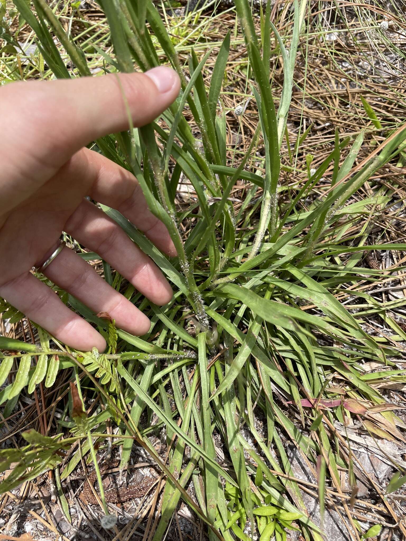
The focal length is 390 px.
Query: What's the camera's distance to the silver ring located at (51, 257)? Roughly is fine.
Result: 19 centimeters
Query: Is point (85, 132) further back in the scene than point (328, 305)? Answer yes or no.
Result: No
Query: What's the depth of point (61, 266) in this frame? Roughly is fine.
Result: 20 centimeters
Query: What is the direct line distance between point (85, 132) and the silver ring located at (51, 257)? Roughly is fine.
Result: 8 centimeters
